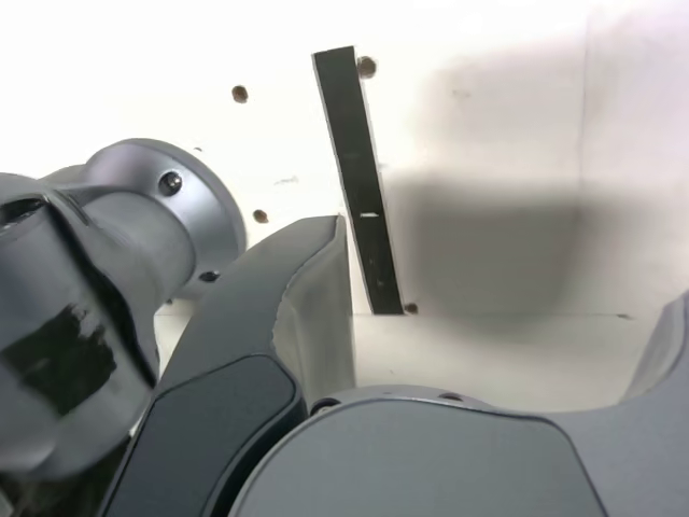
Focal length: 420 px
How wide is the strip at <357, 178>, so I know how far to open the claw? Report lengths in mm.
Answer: about 20 millimeters
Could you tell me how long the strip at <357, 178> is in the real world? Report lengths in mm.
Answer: about 148 millimeters
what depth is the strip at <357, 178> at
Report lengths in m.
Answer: about 0.213 meters
